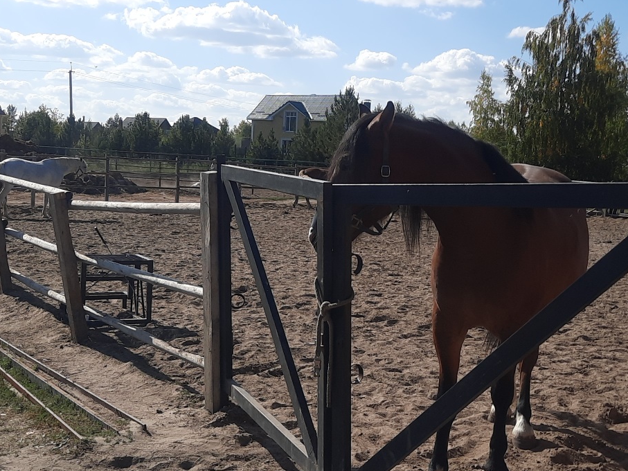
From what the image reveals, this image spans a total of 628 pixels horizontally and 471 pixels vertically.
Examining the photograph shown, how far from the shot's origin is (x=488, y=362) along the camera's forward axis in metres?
2.42

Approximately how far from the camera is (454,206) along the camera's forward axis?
256 centimetres

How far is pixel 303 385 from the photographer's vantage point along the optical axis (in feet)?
16.5

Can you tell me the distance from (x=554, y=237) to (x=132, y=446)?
94.6 inches

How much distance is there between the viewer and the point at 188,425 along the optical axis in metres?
4.33

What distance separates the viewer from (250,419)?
174 inches

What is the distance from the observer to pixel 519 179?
11.4ft

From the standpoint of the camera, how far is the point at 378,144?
328 cm

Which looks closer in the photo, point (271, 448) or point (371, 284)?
point (271, 448)

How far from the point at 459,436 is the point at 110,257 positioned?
13.5 feet

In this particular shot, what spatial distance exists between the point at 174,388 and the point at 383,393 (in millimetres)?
1382

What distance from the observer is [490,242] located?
3.25 metres

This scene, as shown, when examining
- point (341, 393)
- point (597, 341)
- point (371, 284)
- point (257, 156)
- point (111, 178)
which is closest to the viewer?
point (341, 393)

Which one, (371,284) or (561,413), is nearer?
(561,413)

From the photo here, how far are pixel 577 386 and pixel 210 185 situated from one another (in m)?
2.70

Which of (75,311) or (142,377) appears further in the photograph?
(75,311)

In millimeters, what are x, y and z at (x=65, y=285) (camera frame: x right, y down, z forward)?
(-1967, 403, 6180)

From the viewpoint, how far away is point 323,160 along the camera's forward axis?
3707 cm

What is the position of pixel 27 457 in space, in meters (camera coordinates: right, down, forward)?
(-1.42, 1.11, 3.86)

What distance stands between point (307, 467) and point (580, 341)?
11.5 ft

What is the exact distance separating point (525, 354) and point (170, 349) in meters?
3.50

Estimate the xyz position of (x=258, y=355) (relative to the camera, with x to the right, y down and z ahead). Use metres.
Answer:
(-0.40, 0.88, 5.60)

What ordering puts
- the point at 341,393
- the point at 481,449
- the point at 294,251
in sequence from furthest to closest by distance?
the point at 294,251 → the point at 481,449 → the point at 341,393
